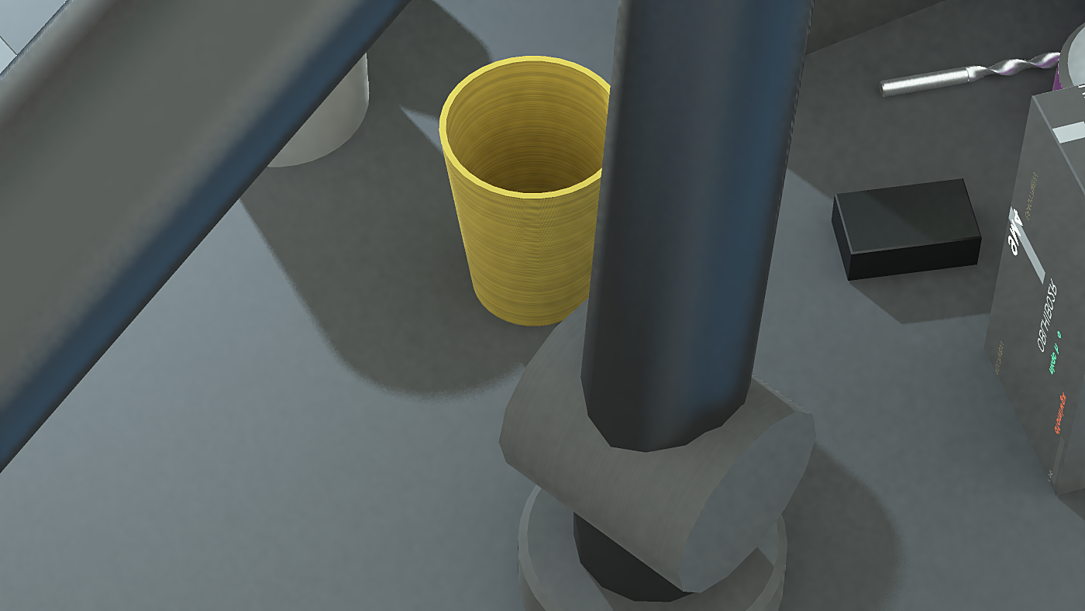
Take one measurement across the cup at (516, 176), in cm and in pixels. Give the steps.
Real size ≈ 12.4 cm
Endpoints: (502, 318), (529, 56)
Apparent size = sqrt((529 - 502)^2 + (318 - 56)^2) = 263 px
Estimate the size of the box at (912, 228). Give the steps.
Real size ≈ 6.5 cm
Endpoints: (836, 238), (976, 220)
Apparent size = sqrt((976 - 836)^2 + (238 - 220)^2) = 141 px
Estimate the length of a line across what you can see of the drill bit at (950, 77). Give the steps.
Real size ≈ 9.2 cm
Endpoints: (879, 89), (1058, 59)
Apparent size = sqrt((1058 - 879)^2 + (89 - 59)^2) = 181 px
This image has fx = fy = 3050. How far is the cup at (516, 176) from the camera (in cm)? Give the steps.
Distance = focal length * real size / apparent size = 3050 * 12.4 / 263 = 143.8 cm
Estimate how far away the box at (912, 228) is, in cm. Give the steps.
Distance = focal length * real size / apparent size = 3050 * 6.5 / 141 = 140.6 cm
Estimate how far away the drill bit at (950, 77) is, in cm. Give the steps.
Distance = focal length * real size / apparent size = 3050 * 9.2 / 181 = 155.0 cm
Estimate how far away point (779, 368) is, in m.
1.390
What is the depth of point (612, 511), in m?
1.207
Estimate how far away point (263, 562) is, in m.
1.327
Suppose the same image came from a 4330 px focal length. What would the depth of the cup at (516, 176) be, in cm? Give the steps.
Distance = focal length * real size / apparent size = 4330 * 12.4 / 263 = 204.2 cm
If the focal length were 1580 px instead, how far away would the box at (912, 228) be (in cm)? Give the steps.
Distance = focal length * real size / apparent size = 1580 * 6.5 / 141 = 72.8 cm
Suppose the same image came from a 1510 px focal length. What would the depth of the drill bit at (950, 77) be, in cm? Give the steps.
Distance = focal length * real size / apparent size = 1510 * 9.2 / 181 = 76.8 cm
